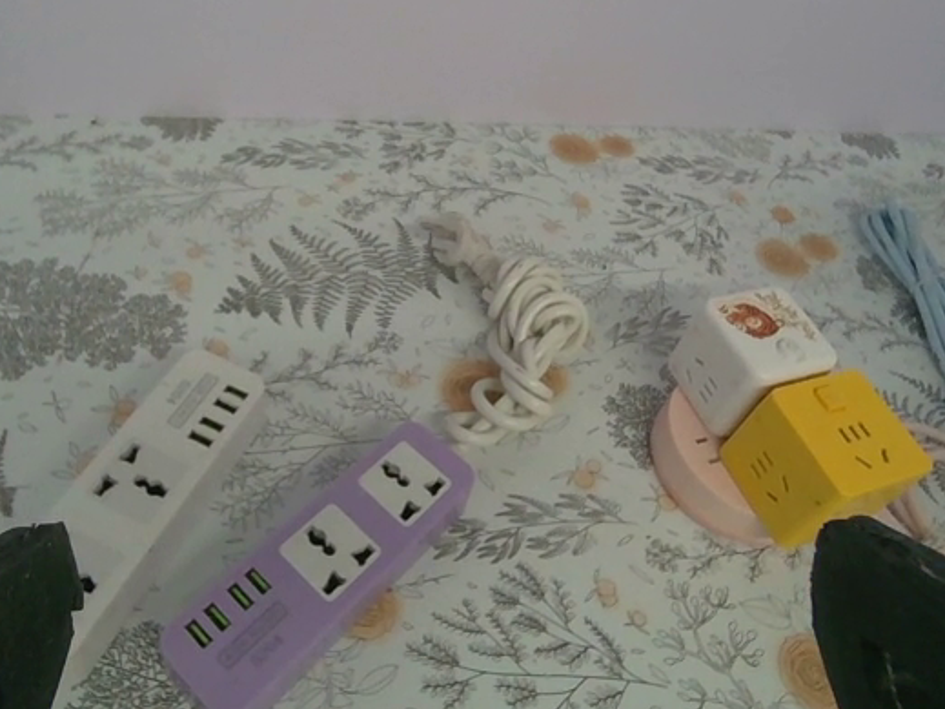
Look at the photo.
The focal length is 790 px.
Input: Scanning the picture right to left like Arabic text, which would you reach first, the white cube @ (751, 349) or the purple power strip @ (268, 618)?
Output: the white cube
Input: If a sheet were pulled sideways across the picture so it covered the white power strip @ (161, 467) before the yellow socket cube @ (825, 458), which side would it come from, left or right?
Output: left
Input: For the white cube @ (751, 349) to have a smaller x coordinate than the purple power strip @ (268, 618), which way must the x-axis increase across the image: right or left?
Output: left
Input: To slide the yellow socket cube @ (825, 458) away from the white power strip @ (161, 467), which way should I push it, right or left, from the camera's view?
Output: right
